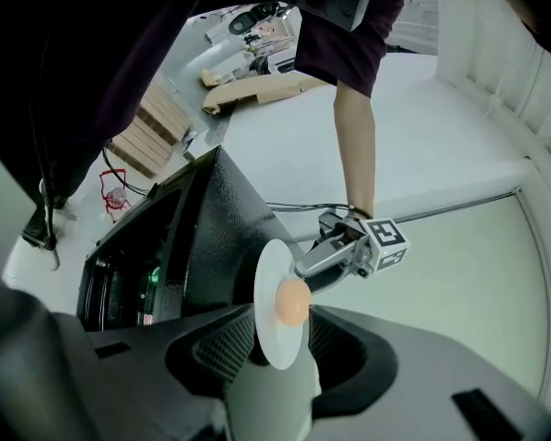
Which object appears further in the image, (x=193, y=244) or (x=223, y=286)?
(x=223, y=286)

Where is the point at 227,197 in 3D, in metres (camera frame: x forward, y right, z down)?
(0.135, -0.044, -0.022)

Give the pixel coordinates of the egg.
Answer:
(293,302)

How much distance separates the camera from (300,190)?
71.3cm

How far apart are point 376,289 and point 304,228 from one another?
0.43 meters

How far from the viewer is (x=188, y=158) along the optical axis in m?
1.35

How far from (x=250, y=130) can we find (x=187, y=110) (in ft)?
2.20

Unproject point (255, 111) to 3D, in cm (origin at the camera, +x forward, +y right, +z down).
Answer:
(131.3, -20.3, -107.8)

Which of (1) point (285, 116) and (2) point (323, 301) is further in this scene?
(1) point (285, 116)

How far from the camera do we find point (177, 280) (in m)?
0.08

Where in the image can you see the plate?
(265, 272)

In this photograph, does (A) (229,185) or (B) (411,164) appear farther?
(B) (411,164)

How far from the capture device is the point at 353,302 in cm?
55.3

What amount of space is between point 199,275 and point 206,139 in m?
1.59

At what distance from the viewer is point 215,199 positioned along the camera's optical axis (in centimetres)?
11.9

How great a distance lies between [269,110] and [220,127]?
580 mm

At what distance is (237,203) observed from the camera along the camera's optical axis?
0.15 meters

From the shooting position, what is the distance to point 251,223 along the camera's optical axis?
0.16 m

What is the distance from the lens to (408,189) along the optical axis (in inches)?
18.36
